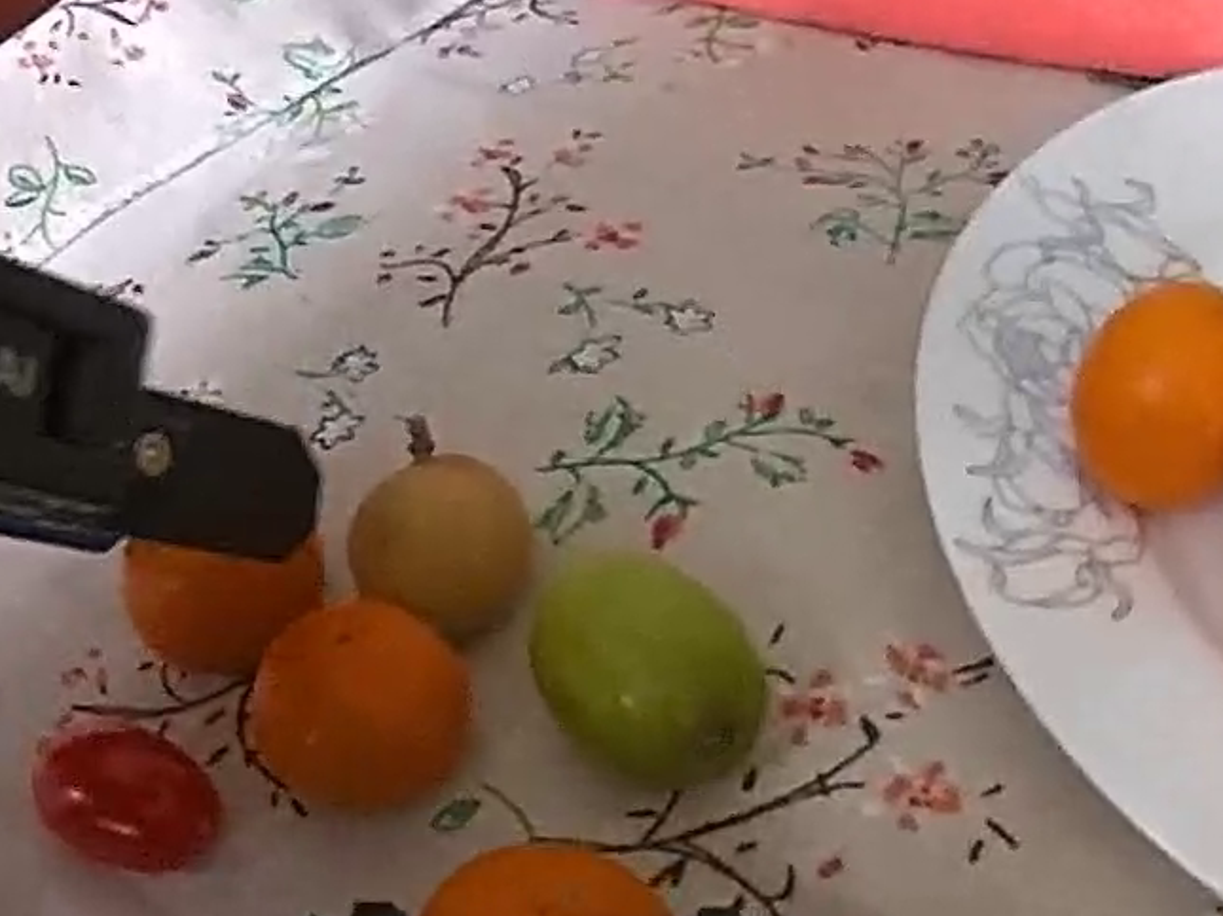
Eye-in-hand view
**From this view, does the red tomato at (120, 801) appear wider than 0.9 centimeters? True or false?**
True.

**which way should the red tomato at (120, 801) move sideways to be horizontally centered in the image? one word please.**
Right.

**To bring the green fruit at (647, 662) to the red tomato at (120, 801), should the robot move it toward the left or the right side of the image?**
Left.

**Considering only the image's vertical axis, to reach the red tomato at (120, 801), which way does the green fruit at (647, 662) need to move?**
Down.

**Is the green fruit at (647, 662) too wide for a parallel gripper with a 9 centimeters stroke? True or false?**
False.

